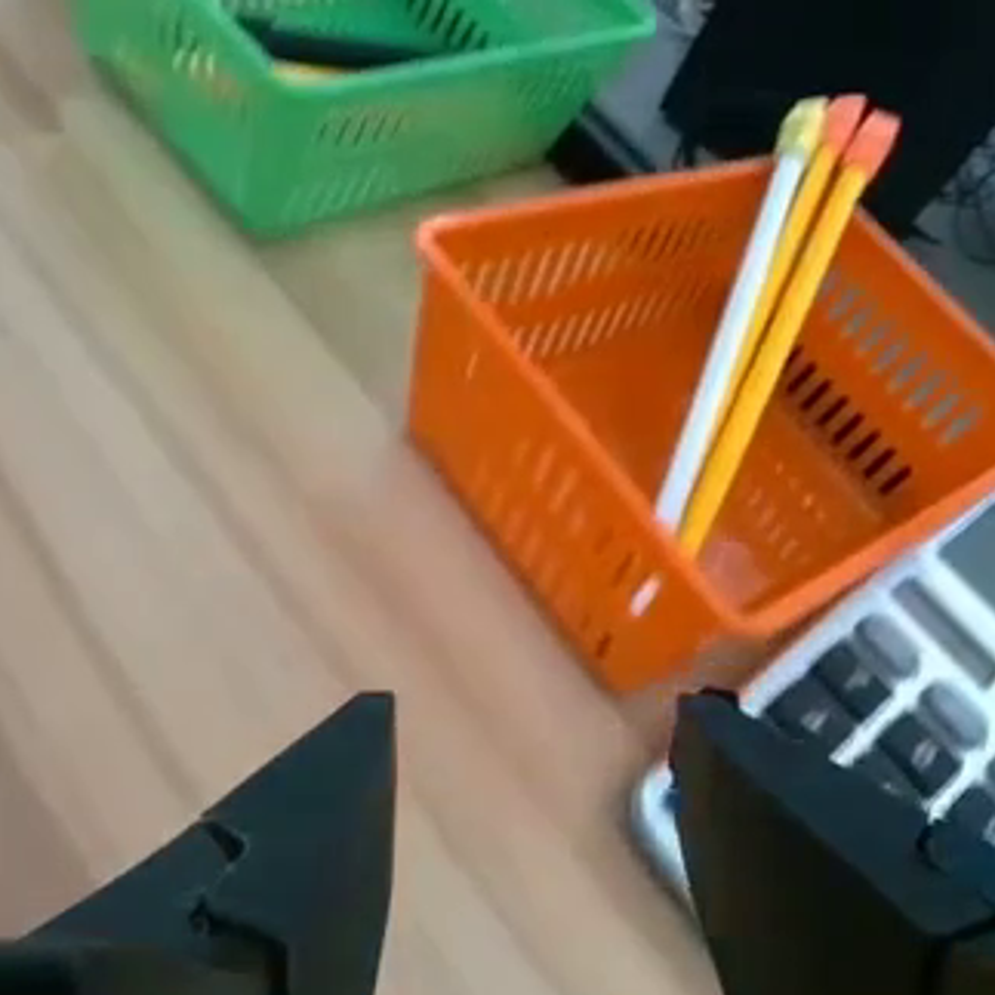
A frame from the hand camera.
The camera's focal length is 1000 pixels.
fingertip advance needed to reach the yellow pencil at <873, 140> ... 211 mm.
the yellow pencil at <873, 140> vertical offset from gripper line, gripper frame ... Up: 68 mm.
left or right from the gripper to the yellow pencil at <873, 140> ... Right.
